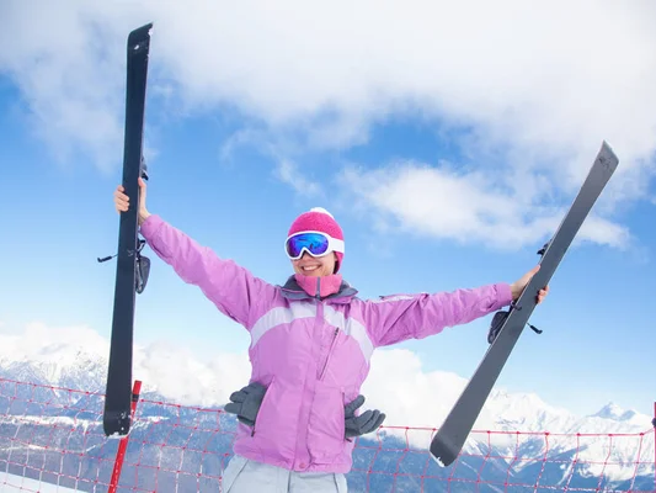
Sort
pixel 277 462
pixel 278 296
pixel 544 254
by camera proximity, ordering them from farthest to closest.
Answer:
pixel 544 254 > pixel 278 296 > pixel 277 462

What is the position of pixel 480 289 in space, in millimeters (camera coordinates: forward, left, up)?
(2721, -849, -237)

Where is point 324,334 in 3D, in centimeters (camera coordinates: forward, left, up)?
(236, 2, -43)

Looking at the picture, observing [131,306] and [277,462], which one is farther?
[131,306]

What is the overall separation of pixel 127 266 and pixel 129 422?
85cm

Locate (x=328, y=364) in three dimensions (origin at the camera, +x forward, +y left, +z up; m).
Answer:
(2.28, 0.00, -0.55)

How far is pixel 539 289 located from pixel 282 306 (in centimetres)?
159

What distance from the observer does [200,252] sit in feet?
8.05

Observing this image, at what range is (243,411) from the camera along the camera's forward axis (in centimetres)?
220

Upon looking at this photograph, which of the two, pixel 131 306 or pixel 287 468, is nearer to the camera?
pixel 287 468

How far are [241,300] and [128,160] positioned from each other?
3.34ft

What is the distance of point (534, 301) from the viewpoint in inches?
116

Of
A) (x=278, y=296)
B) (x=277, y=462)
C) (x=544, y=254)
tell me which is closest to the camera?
(x=277, y=462)

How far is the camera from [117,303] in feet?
8.91

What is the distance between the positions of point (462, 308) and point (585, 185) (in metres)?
1.44

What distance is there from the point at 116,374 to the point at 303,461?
1.24 m

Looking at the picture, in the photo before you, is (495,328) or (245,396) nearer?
(245,396)

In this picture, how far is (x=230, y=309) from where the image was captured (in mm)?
2572

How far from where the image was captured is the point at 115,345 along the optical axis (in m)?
2.70

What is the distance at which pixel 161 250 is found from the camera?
8.08 feet

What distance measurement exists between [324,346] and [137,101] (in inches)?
70.7

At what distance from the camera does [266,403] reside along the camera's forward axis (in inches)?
87.2

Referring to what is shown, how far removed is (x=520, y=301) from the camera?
287 cm
